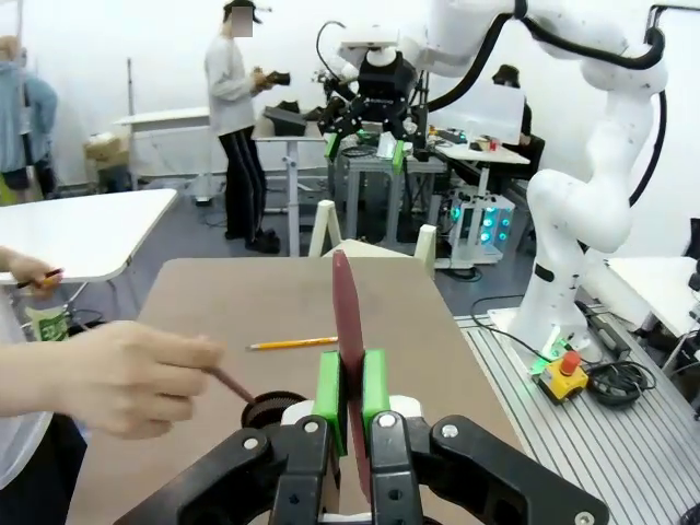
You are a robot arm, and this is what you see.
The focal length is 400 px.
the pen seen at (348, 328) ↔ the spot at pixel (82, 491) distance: 0.5 m
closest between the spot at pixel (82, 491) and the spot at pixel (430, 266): The spot at pixel (82, 491)
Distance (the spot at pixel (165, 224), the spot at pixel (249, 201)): 1.1 m
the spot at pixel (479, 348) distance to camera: 0.9 m
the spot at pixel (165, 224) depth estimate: 3.2 m
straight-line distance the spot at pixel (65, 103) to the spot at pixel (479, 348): 4.5 m
